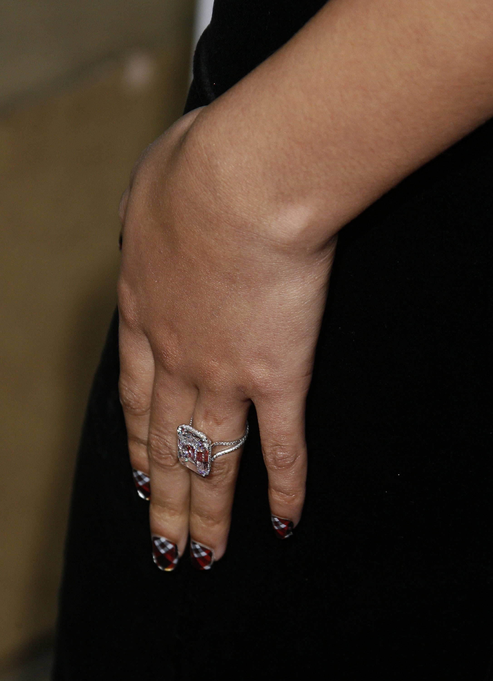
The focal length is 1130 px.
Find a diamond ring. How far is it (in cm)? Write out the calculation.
Position in the image: (202, 448)
Endpoints: (178, 449), (240, 446)
Apparent size = √((240 − 178)² + (449 − 446)²) = 62 px
Physical size ≈ 2.3 cm
Distance from the camera = focal length × physical size / apparent size = 1130 × 2.3 / 62 = 41.9 cm
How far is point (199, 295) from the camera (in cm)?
37.9
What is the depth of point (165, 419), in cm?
41.6
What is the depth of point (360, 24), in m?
0.337
